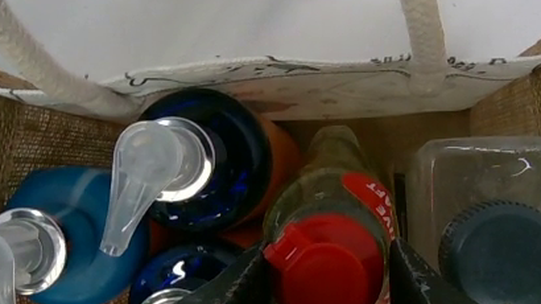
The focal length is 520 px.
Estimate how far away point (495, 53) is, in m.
0.321
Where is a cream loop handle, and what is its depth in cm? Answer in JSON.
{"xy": [17, 46], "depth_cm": 13.7}
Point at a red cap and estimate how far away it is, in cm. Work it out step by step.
Pixel: (325, 255)
Edge pixels: (275, 286), (382, 256)
Span in pixels = sqrt((382 - 275)^2 + (286 - 256)^2) = 111 px
Physical span ≈ 2.8 cm
Depth = focal length * physical span / span in pixels = 520 * 2.8 / 111 = 13.1 cm
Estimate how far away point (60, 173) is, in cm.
19.2
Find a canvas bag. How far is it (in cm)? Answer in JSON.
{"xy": [46, 119], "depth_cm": 21.4}
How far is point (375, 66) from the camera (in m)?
0.172
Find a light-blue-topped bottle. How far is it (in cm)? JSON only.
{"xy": [38, 251], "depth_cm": 15.6}
